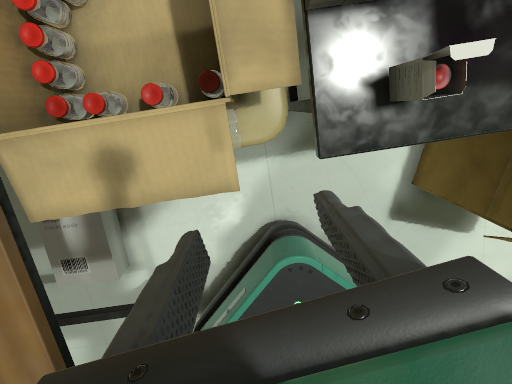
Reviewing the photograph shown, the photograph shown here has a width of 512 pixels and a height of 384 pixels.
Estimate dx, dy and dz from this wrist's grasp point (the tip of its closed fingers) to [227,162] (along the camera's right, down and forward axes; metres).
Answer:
(-0.028, -0.049, 0.081)

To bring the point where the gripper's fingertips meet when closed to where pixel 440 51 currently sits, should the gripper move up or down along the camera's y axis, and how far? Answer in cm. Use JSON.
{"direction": "up", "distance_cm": 13.6}

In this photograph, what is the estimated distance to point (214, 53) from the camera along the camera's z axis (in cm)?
35.8

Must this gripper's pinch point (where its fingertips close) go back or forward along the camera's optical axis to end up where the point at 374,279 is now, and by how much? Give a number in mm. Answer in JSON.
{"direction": "back", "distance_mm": 95}

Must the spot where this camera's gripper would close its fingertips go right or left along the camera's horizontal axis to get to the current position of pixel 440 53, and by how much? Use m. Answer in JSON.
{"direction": "right", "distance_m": 0.152}

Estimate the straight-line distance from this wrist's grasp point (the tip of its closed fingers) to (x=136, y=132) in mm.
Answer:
144

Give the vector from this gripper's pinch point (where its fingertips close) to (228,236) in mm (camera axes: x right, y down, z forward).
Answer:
(-83, 107, 687)

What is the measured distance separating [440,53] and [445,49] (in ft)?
0.05

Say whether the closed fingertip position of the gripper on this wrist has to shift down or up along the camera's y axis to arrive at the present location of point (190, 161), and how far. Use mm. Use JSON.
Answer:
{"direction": "up", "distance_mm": 50}

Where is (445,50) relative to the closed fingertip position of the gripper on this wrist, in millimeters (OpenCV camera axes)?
(150, -137, 57)

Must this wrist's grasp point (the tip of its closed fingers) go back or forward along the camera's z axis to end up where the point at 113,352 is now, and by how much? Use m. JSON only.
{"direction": "back", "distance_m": 0.091}

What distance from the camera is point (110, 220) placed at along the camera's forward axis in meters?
0.81

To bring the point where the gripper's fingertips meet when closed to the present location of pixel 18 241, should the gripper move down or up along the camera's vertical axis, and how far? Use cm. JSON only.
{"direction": "down", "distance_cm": 4.7}

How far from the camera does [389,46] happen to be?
320 millimetres

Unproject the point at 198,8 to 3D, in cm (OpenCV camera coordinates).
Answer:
(-6.6, -21.2, 34.5)

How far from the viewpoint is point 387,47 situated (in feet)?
1.05

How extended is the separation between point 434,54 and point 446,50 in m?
0.01

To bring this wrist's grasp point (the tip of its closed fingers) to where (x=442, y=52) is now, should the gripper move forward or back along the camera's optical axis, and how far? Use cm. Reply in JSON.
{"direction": "forward", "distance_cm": 6.4}

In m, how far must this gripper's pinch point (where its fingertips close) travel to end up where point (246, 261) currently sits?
0.63
